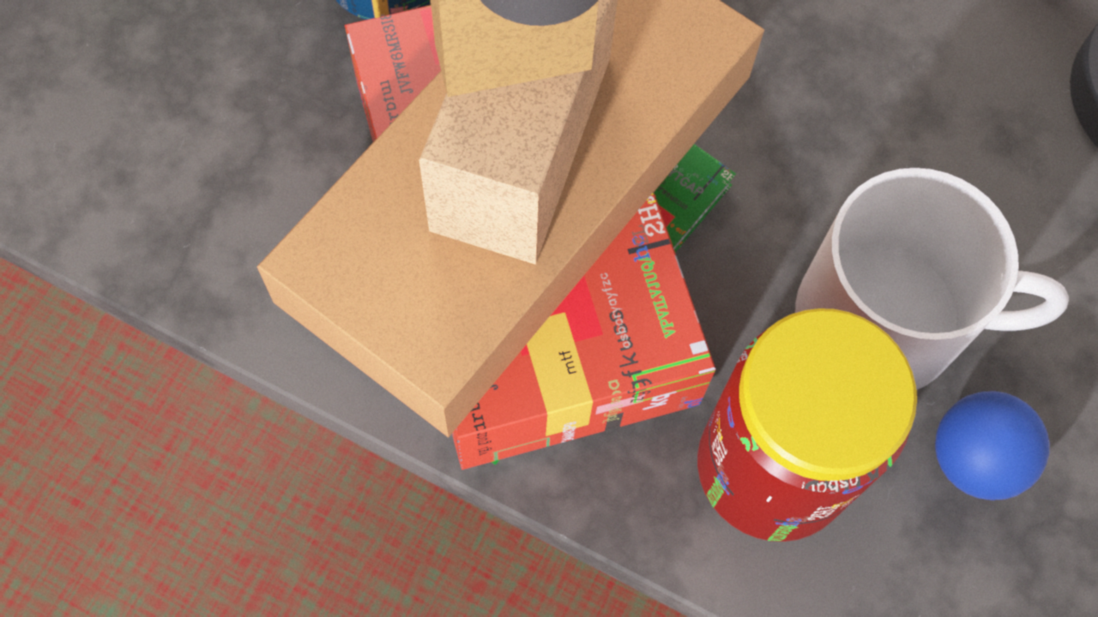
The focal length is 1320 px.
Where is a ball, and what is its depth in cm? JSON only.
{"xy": [992, 446], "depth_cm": 63.5}
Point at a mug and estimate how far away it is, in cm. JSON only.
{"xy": [925, 267], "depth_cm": 71.9}
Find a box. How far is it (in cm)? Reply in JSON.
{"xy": [473, 296], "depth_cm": 58.3}
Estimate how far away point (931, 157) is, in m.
0.75
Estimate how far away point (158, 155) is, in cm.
73.7
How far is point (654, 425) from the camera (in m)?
0.69
